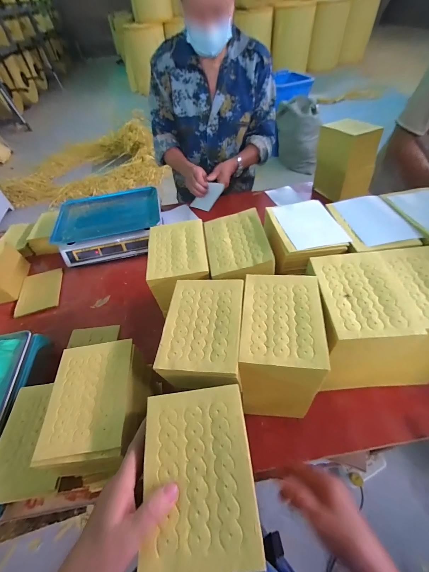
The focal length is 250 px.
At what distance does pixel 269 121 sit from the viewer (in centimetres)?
95.8

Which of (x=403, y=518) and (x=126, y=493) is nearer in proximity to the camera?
(x=126, y=493)

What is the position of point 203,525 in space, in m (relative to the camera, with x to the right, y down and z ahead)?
(-0.011, 0.236, 0.244)

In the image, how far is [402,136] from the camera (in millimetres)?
967

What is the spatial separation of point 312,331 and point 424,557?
134.8cm

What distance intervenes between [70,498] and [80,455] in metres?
0.193

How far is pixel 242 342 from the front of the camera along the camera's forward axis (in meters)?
0.351

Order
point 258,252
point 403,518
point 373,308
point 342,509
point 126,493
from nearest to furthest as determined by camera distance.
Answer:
point 126,493
point 342,509
point 373,308
point 258,252
point 403,518

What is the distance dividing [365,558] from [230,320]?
0.300m

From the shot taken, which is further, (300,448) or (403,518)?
(403,518)

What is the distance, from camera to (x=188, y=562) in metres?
0.229

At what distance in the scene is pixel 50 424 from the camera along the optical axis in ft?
1.146

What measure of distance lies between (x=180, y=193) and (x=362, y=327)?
3.456ft

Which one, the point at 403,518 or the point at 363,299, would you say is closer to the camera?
the point at 363,299

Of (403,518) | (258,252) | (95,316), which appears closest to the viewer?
(258,252)

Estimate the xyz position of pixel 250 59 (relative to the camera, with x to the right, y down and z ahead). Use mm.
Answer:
(121, -769, 839)

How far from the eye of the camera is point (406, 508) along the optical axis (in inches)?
40.21

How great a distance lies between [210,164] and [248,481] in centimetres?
102.7

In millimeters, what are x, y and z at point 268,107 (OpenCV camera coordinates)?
(207, -681, 942)

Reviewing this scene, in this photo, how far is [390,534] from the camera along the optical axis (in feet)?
3.158

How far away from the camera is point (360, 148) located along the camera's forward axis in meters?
0.768

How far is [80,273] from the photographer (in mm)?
790

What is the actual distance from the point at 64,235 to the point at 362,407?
0.878 m
